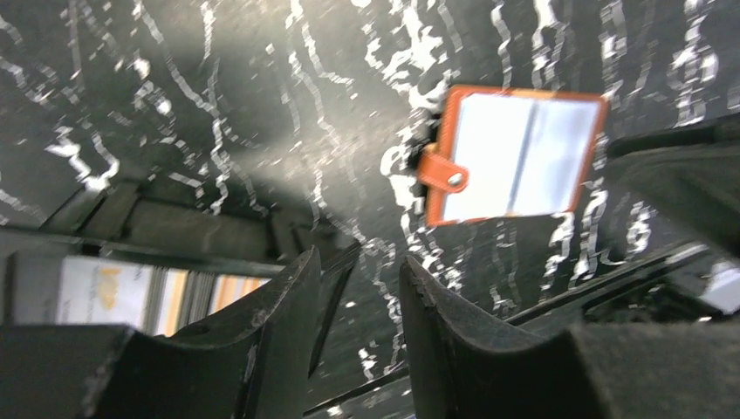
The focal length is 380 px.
1. 20 centimetres of clearance, enough for the card holder at (504, 161)? Return a boolean.
true
